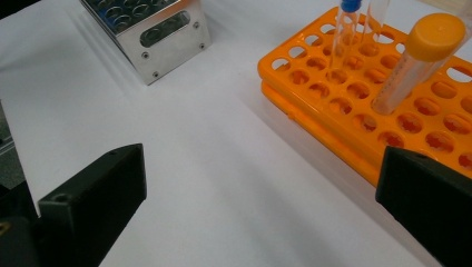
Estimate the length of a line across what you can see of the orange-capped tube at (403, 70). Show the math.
Real size ≈ 7.8 cm
Edges: (372, 104), (456, 15)
Apparent size = √((456 − 372)² + (104 − 15)²) = 122 px
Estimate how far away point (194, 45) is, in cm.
30.7
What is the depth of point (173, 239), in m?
0.207
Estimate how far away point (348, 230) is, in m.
0.191
